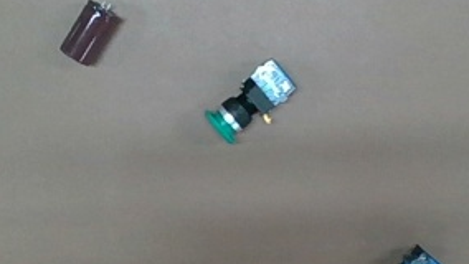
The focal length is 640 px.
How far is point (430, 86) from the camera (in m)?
0.57
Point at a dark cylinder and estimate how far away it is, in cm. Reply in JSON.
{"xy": [96, 23], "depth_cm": 54.4}
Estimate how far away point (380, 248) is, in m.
0.59
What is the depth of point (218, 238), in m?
0.59
